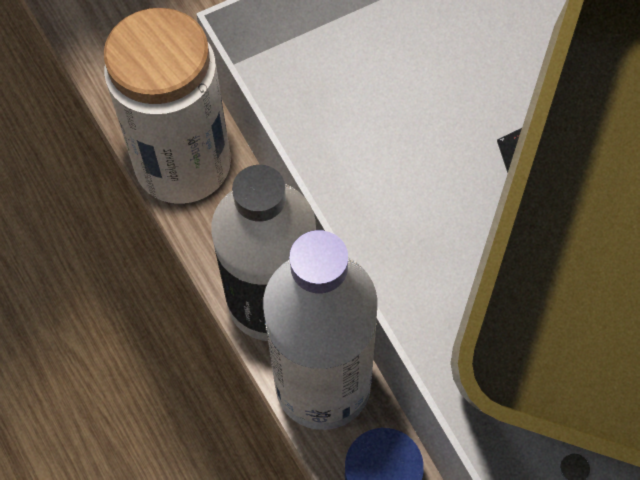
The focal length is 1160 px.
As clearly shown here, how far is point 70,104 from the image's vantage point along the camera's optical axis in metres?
1.63

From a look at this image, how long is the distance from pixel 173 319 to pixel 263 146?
71.5 cm

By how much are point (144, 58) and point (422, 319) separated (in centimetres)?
25.4

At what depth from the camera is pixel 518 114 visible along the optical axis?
86.0 centimetres

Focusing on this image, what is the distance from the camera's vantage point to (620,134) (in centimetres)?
73.8

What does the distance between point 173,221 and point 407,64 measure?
21.5cm

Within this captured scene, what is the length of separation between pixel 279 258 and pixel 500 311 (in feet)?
0.49

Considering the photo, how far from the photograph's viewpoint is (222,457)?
4.608 ft

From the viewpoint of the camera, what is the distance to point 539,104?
66.0cm

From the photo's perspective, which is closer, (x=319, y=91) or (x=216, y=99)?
(x=216, y=99)

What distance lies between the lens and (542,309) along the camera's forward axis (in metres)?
0.73

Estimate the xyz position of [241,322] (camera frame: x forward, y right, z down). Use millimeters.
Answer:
(775, -52, 55)

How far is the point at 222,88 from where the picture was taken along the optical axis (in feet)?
2.79

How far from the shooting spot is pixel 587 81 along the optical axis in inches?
29.23

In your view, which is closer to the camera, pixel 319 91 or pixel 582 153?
pixel 582 153

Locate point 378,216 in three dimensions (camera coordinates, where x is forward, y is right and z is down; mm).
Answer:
(824, 42, -17)

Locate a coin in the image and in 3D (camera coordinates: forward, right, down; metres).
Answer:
[574, 467], at (0.742, 0.163, 0.145)

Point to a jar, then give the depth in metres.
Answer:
(168, 104), 0.719 metres
